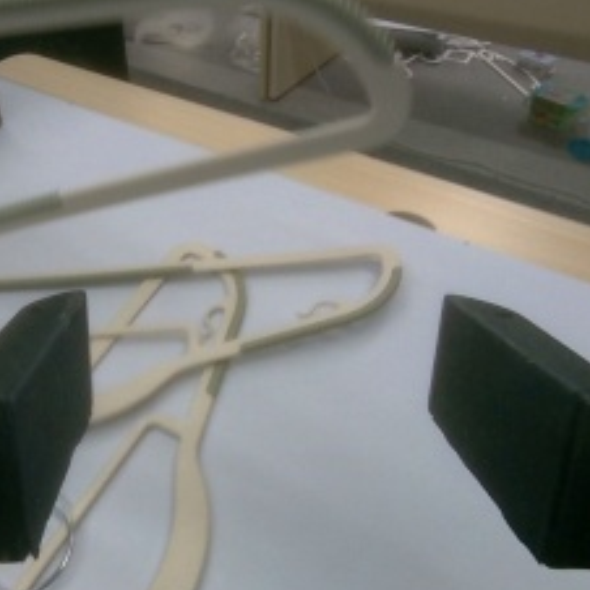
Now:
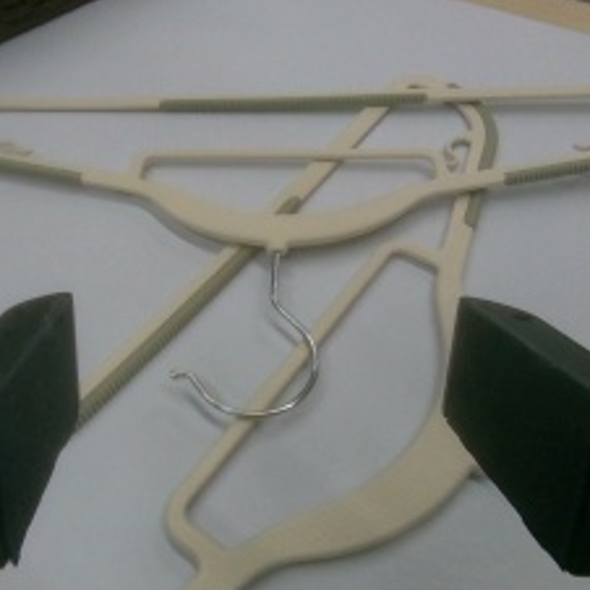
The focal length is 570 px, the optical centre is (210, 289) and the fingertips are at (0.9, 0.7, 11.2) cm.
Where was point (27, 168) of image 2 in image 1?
out of view
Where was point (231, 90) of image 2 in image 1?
[37, 266]
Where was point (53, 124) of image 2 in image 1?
out of view
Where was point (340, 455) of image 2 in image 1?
out of view
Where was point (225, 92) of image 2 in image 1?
[32, 269]
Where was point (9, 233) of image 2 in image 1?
out of view
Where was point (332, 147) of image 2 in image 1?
[112, 324]
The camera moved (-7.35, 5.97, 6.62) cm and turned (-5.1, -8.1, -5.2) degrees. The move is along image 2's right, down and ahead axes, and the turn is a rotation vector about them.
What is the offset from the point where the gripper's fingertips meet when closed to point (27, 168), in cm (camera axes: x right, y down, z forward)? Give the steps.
Match in image 1: out of view, so can't triangulate
Estimated depth ≈ 30.4 cm
Right of the camera = (x - centre x) * depth / focal length = (27 - 210) * 30.4 / 570 = -9.8 cm
Down from the camera = (y - centre y) * depth / focal length = (168 - 289) * 30.4 / 570 = -6.5 cm
From the fingertips = (right, down, depth) - fingertips = (-9.8, -6.5, 30.4) - (0.9, 0.7, 11.2) = (-10.7, -7.2, 19.2) cm
Between the fingers? no
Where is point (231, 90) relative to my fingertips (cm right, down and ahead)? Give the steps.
Match in image 1: (37, 266)
Lens distortion: small
Without the rotation = (37, 266) rotated by (5.1, 8.1, 5.2) degrees = (126, 205)
Shift in y = 205 - 90 = 115 px
Pixels from centre = 205 - 289 = -84 px
Depth = (focal length * move down - pixels from centre * move ahead) / shift = (570 * 5.97 - (-84) * 6.62) / 115 = (3402.9 - (-556.08)) / 115 = 3958.98 / 115 = 34.4 cm
Right of the camera = (x - centre x) * depth / focal length = (231 - 210) * 34.4 / 570 = 1.3 cm
Down from the camera = (y - centre y) * depth / focal length = (90 - 289) * 34.4 / 570 = -12.0 cm
From the fingertips = (right, down, depth) - fingertips = (1.3, -12.0, 34.4) - (0.9, 0.7, 11.2) = (0.4, -12.7, 23.2) cm
Between the fingers? no
